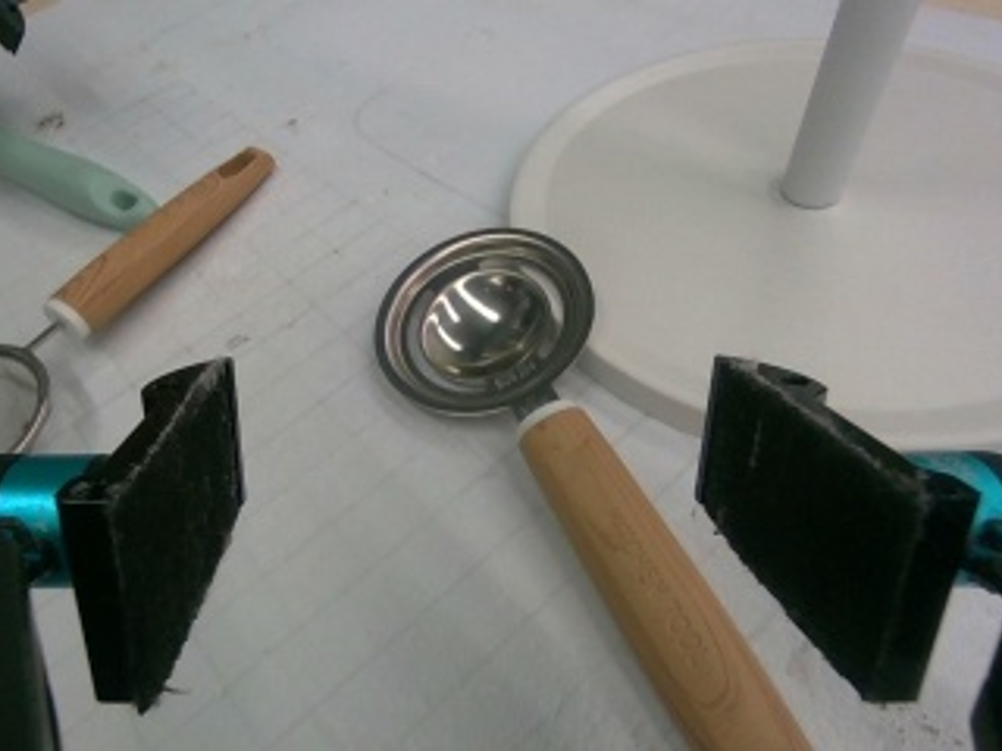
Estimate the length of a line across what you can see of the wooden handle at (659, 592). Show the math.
True size ≈ 2.3 cm
Opposite edges: (613, 622), (695, 570)
Size in pixels = √((695 − 613)² + (622 − 570)²) = 97 px
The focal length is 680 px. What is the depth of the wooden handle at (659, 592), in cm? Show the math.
Distance = focal length × true size / size in pixels = 680 × 2.3 / 97 = 16.1 cm
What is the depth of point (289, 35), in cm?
40.6
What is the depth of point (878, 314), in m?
0.200
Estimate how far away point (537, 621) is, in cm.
17.5
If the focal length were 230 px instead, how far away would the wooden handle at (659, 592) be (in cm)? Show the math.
Distance = focal length × true size / size in pixels = 230 × 2.3 / 97 = 5.5 cm
